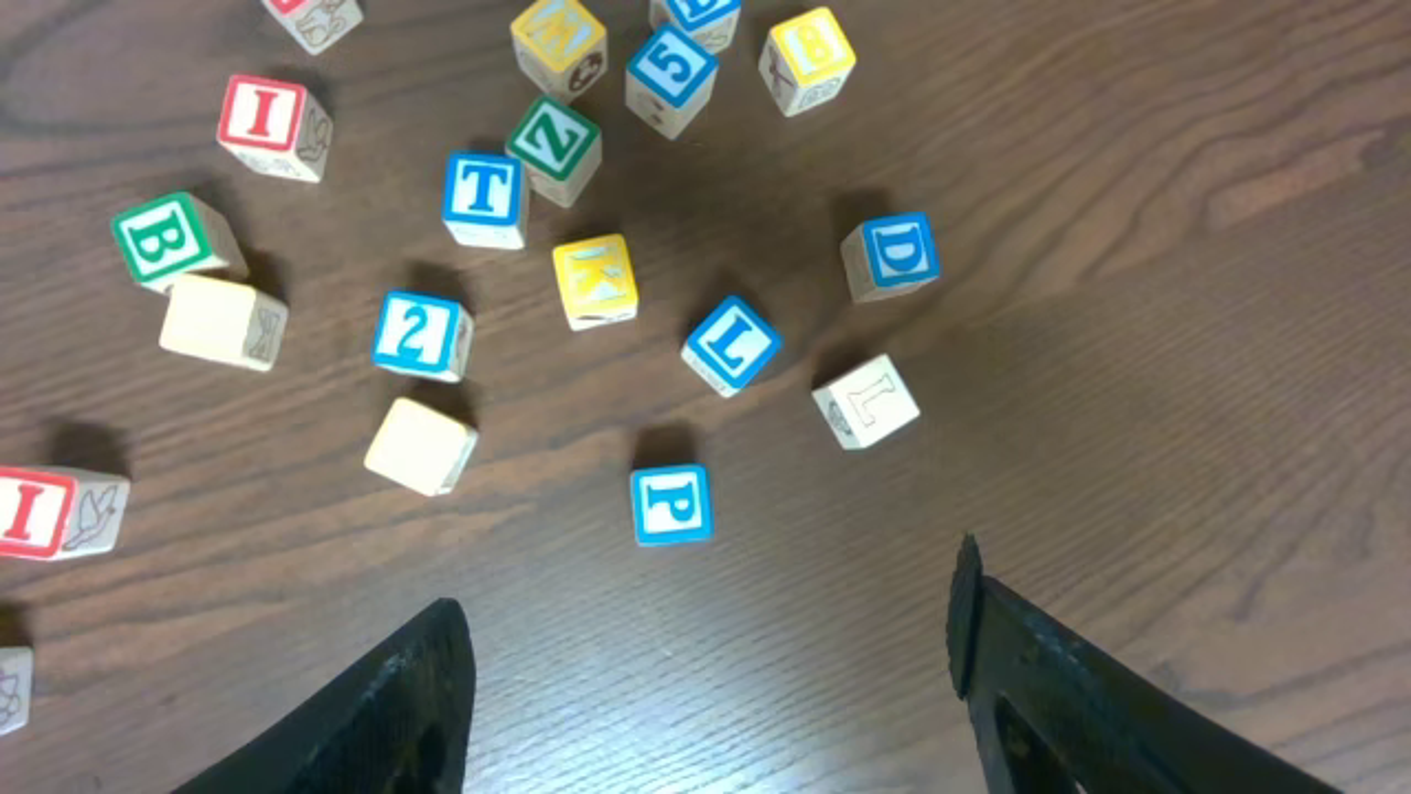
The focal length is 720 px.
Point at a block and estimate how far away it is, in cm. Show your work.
Location: (424, 444)
Edge pixels: (380, 430), (462, 468)
Span in pixels = √((462 - 380)² + (468 - 430)²) = 90 px
Actual span ≈ 3.5 cm
Depth = focal length × actual span / span in pixels = 720 × 3.5 / 90 = 28.0 cm
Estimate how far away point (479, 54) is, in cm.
33.2
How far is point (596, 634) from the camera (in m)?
0.309
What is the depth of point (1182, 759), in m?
0.057
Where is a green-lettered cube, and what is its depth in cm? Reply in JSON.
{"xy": [173, 234], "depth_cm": 27.7}
